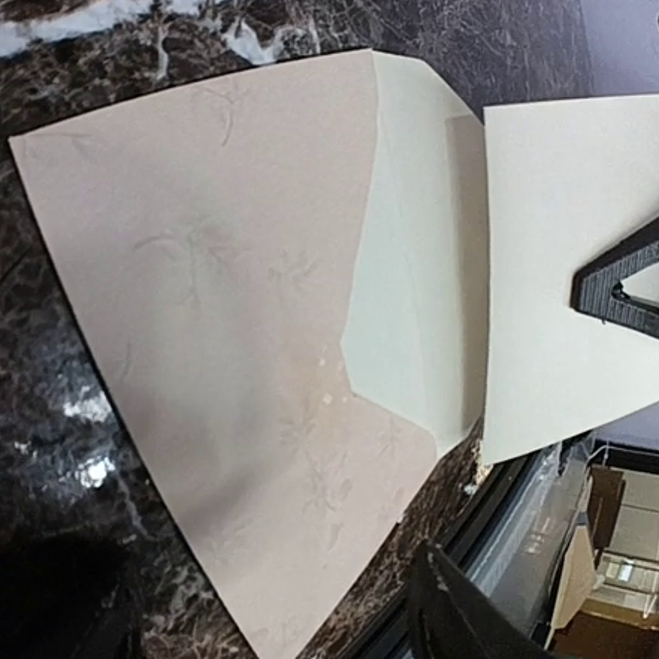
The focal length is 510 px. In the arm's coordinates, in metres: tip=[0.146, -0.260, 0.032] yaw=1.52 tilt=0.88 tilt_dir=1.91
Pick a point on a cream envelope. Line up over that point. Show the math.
Cream envelope: pixel (266, 233)
Going straight down, the gripper lands at: (204, 535)
Offset right in the image ≈ 0.022 m
Offset up in the image ≈ 0.066 m
Image right, in the arm's axes = (cos(yaw), sin(yaw)) = (cos(1.52), sin(1.52)) = (0.051, 0.999)
Image up, in the arm's axes = (-sin(yaw), cos(yaw)) = (-0.999, 0.051)
Move = offset right × image right + offset up × image up = 0.022 × (0.051, 0.999) + 0.066 × (-0.999, 0.051) = (-0.065, 0.025) m
Goal = tip + move = (0.146, -0.260) + (-0.065, 0.025) = (0.081, -0.235) m
Distance to move = √((-0.065)² + 0.025²) = 0.070 m
Lined up already (within 0.02 m)? 0.070 ≥ 0.02, so no
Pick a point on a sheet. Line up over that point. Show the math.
Sheet: pixel (585, 169)
Going straight down, the gripper lands at: (204, 535)
Offset right in the image ≈ 0.115 m
Offset up in the image ≈ 0.088 m
Image right, in the arm's axes = (cos(yaw), sin(yaw)) = (cos(1.52), sin(1.52)) = (0.051, 0.999)
Image up, in the arm's axes = (-sin(yaw), cos(yaw)) = (-0.999, 0.051)
Move = offset right × image right + offset up × image up = 0.115 × (0.051, 0.999) + 0.088 × (-0.999, 0.051) = (-0.082, 0.119) m
Goal = tip + move = (0.146, -0.260) + (-0.082, 0.119) = (0.064, -0.141) m
Distance to move = √((-0.082)² + 0.119²) = 0.145 m
Lined up already (within 0.02 m)? 0.145 ≥ 0.02, so no
